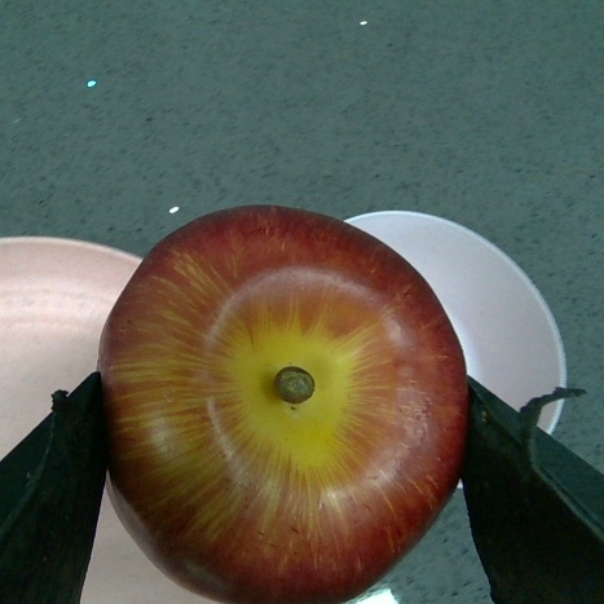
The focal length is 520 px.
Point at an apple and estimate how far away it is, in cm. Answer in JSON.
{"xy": [283, 370], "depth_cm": 8.4}
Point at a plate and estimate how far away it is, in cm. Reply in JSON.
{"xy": [502, 318], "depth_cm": 22.8}
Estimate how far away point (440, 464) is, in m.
0.085
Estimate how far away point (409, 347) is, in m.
0.087
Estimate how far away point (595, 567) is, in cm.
6.5
